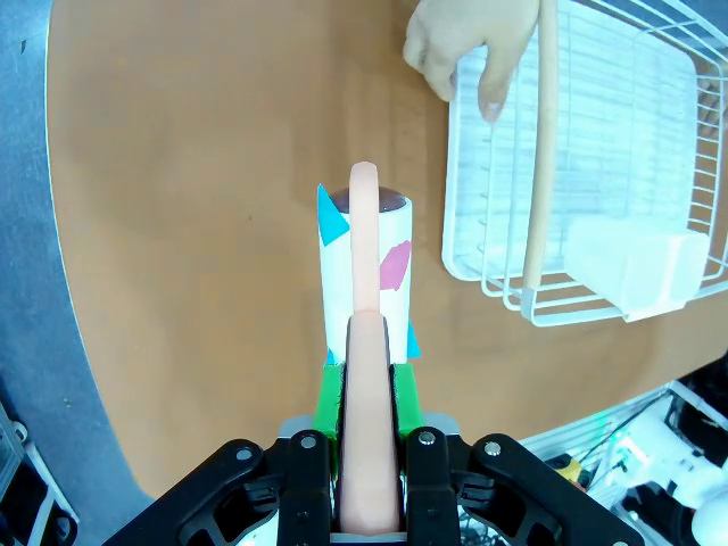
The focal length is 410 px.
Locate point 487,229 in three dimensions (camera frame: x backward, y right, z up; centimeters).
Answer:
(-40.8, 12.7, 5.1)

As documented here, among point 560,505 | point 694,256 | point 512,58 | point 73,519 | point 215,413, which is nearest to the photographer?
point 560,505

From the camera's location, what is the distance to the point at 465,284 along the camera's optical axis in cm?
43.0

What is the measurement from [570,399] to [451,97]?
0.456 meters

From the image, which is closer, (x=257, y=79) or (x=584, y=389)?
(x=257, y=79)

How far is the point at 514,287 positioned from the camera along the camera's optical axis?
447mm

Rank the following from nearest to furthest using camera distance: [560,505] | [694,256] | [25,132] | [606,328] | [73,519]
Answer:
[560,505]
[694,256]
[606,328]
[25,132]
[73,519]

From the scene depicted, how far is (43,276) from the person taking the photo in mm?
1067

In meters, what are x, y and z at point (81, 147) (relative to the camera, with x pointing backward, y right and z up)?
(-0.293, -0.250, 0.117)

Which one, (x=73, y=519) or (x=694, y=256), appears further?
(x=73, y=519)

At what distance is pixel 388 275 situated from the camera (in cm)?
17.3

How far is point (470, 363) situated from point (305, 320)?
0.202 meters

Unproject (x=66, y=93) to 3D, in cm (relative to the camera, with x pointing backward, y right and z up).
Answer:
(-27.3, -26.4, 16.5)

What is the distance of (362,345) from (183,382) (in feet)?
1.045

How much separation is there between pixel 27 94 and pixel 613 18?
145.8 centimetres

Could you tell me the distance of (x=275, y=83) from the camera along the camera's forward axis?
323 mm

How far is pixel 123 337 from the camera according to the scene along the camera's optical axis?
355mm

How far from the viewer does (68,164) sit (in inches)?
11.58

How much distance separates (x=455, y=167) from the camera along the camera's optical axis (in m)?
0.383

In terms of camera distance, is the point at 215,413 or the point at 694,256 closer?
the point at 694,256

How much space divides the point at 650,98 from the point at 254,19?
0.497 meters

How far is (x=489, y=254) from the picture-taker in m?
0.426

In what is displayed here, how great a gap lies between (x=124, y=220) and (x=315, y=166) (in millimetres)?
180
